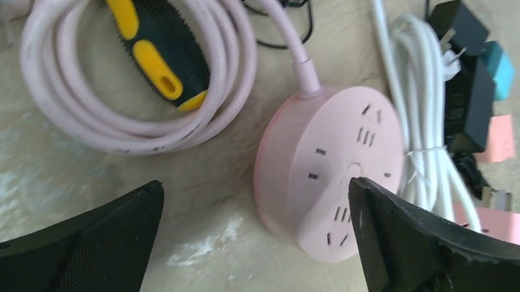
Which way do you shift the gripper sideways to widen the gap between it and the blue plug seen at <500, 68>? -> left
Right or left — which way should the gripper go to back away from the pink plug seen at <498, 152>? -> left
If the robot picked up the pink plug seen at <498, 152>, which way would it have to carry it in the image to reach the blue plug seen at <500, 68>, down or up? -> up
